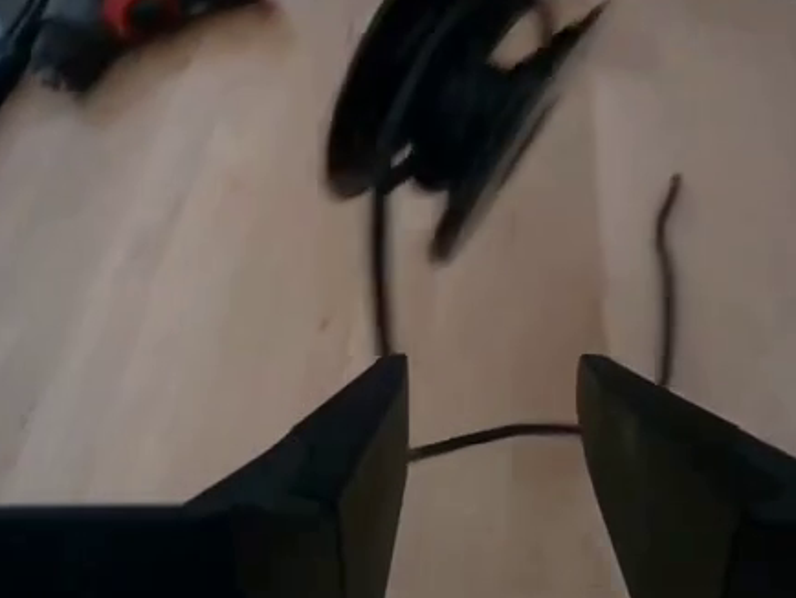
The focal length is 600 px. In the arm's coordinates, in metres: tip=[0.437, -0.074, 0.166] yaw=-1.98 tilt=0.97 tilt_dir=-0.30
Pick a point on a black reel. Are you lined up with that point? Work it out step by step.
Black reel: pixel (441, 112)
Where the gripper would land if lowered straight down: (533, 553)
Offset right in the image ≈ -0.006 m
Offset up in the image ≈ 0.055 m
Image right, in the arm's axes = (cos(yaw), sin(yaw)) = (cos(-1.98), sin(-1.98)) = (-0.398, -0.917)
Image up, in the arm's axes = (-sin(yaw), cos(yaw)) = (0.917, -0.398)
Move = offset right × image right + offset up × image up = -0.006 × (-0.398, -0.917) + 0.055 × (0.917, -0.398) = (0.053, -0.016) m
Goal = tip + move = (0.437, -0.074) + (0.053, -0.016) = (0.490, -0.090) m
Length of the move = √(0.053² + (-0.016)²) = 0.055 m
Lined up (within 0.02 m)? 0.055 ≥ 0.02, so no
